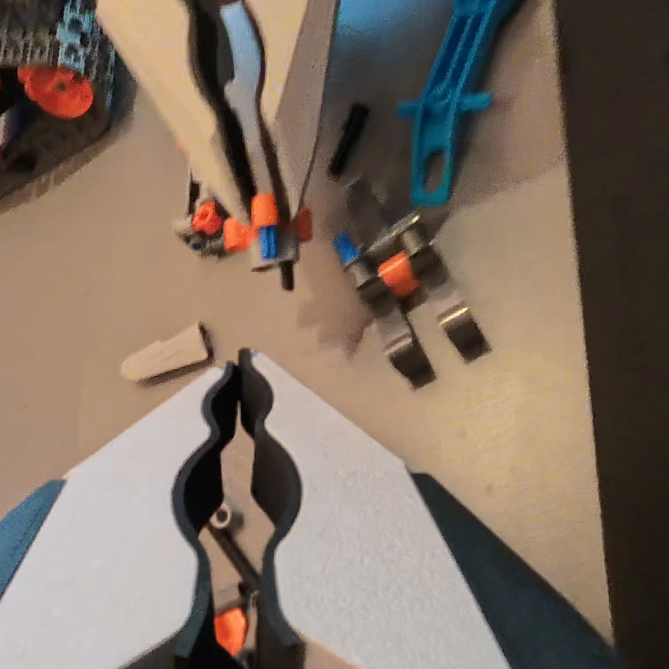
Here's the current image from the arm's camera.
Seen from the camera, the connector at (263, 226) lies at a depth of 160 mm.
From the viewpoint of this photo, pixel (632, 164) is 158 mm away.
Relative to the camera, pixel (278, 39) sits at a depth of 148 mm.
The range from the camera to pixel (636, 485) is 133 mm.
